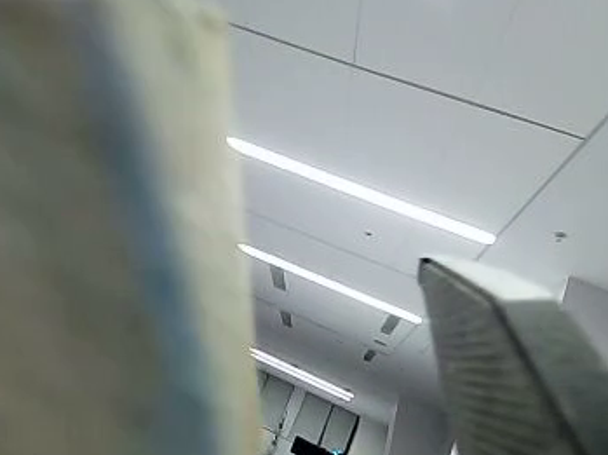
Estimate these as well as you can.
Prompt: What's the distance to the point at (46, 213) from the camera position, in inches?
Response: 1.9

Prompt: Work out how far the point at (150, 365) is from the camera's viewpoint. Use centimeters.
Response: 5.5

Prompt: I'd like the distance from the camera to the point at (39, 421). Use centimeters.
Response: 5.2

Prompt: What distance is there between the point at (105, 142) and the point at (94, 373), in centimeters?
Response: 2.4

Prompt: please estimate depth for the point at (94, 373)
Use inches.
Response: 2.1

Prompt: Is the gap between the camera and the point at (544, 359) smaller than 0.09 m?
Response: yes

